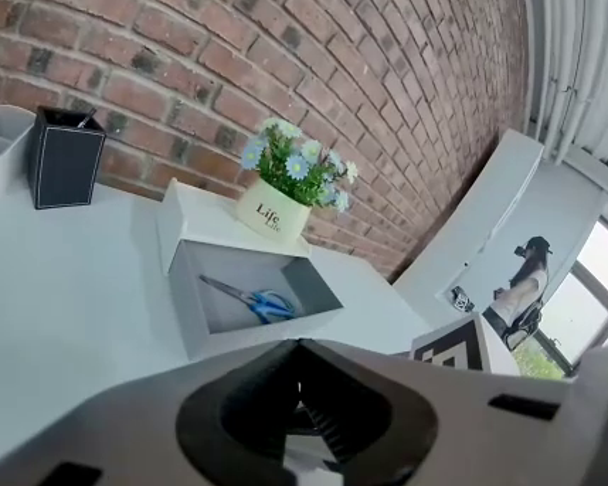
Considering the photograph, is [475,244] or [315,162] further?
[475,244]

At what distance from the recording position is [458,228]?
114.3cm

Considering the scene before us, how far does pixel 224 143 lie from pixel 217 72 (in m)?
0.13

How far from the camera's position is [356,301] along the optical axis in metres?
0.54

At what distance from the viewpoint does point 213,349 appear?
7.41 inches

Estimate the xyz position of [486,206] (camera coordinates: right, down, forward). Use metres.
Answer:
(1.085, -0.204, 1.044)

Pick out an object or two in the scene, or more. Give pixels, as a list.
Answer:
- black holder (64, 159)

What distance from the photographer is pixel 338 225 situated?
74.7cm

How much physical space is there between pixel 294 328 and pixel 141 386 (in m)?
0.23

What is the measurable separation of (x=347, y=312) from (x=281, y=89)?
0.49 metres

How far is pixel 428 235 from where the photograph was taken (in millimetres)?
1306

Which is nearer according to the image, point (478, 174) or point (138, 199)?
point (138, 199)

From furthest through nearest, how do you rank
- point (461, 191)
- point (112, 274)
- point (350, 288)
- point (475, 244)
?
point (461, 191), point (475, 244), point (350, 288), point (112, 274)

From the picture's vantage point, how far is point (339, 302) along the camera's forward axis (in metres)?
0.35

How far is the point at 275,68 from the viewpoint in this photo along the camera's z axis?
0.33 metres

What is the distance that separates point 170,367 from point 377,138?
0.69 m

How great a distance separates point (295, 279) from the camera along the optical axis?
1.323 ft

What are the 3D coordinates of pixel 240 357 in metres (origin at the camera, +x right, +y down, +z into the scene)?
(-0.026, 0.048, 0.082)
